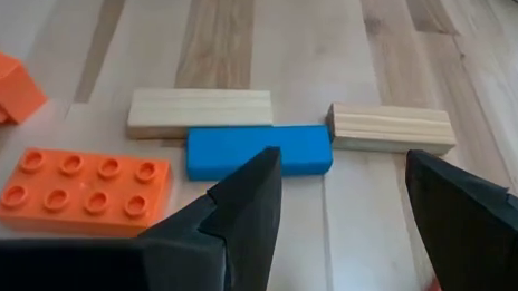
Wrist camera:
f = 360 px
If every pixel's x is replaced by the image width minus x, which side of the blue block at (223, 147) does the orange brick at (95, 194) land on, right or left?
a) left
b) right
Answer:
b
Wedging a spacer between the blue block at (223, 147) and the orange brick at (95, 194), should it be placed just left or right of the orange brick at (95, 194) in the image?
a) right
b) left
Answer:
a
